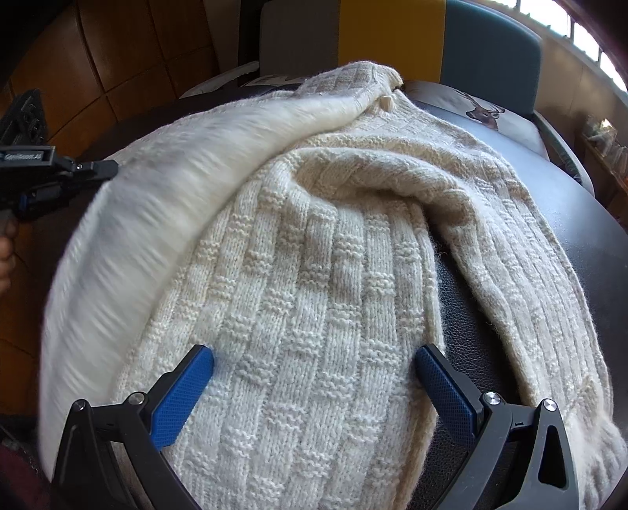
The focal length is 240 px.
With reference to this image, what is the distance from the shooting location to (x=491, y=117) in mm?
420

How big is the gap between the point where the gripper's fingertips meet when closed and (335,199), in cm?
8.1

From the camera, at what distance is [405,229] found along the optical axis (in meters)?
0.123

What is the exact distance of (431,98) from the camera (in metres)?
0.477

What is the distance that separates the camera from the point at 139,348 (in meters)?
0.094

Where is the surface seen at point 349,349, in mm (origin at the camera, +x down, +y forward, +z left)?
(33, 100, -16)

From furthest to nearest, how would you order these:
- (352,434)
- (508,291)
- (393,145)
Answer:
(393,145), (508,291), (352,434)

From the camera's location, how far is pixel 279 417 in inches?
3.47

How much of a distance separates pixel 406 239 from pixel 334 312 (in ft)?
0.179

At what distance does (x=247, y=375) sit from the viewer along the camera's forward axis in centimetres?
9.6

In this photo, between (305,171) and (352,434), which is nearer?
(352,434)

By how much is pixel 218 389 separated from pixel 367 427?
0.219 feet

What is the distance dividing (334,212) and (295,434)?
10.9 cm

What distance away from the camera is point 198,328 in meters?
0.104

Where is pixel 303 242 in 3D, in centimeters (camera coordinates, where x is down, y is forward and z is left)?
(-1.6, 12.1, 0.4)

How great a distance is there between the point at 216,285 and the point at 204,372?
4.2cm

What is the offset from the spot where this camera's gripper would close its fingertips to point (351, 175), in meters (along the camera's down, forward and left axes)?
(-0.094, 0.001, -0.022)

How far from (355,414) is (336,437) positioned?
13 mm

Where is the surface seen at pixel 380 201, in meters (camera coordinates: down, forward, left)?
(-0.043, 0.134, -0.040)

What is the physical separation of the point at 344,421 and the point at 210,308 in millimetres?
79

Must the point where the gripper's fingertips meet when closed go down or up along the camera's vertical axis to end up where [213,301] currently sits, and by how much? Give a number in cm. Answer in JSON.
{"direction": "up", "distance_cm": 2.3}

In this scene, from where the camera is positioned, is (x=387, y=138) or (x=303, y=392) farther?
(x=387, y=138)

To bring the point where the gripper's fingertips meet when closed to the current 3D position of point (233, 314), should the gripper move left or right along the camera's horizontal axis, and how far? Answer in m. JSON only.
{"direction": "left", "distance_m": 0.038}

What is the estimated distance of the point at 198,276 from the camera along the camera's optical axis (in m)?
0.113

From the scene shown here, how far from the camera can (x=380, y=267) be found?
0.376ft

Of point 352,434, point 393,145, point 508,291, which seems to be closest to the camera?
point 352,434
